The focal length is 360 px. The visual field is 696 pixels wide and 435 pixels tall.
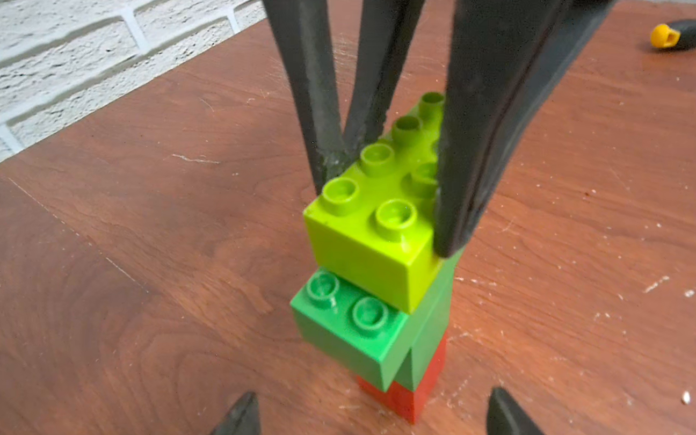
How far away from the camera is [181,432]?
187 millimetres

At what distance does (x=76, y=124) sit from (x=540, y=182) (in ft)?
1.558

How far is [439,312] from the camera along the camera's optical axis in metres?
0.128

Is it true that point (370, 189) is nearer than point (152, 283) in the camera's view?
Yes

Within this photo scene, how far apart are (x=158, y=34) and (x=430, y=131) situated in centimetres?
50.5

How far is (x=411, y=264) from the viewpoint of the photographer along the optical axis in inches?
3.01

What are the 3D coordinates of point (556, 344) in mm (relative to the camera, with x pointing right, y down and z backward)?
(106, 60, -178)

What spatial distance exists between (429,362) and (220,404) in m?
0.112

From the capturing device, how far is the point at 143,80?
0.485 metres

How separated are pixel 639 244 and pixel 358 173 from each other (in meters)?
0.206

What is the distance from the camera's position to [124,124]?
0.403m

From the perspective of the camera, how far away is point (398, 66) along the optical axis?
105mm

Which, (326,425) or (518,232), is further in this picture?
(518,232)

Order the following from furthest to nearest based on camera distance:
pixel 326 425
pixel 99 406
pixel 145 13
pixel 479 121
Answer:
pixel 145 13
pixel 99 406
pixel 326 425
pixel 479 121

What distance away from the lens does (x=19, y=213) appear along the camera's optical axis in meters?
0.331

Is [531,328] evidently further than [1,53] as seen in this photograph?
No

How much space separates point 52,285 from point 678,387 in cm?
36.9

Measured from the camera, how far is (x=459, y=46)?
2.18 inches

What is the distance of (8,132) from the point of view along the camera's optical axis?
16.06 inches

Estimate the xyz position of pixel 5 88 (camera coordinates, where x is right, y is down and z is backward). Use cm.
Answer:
(-34.8, -12.6, -39.4)

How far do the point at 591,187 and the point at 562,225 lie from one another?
0.141 ft

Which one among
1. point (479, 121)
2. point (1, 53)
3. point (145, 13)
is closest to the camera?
point (479, 121)

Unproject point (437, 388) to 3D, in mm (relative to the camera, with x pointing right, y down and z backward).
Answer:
(44, 77, -176)
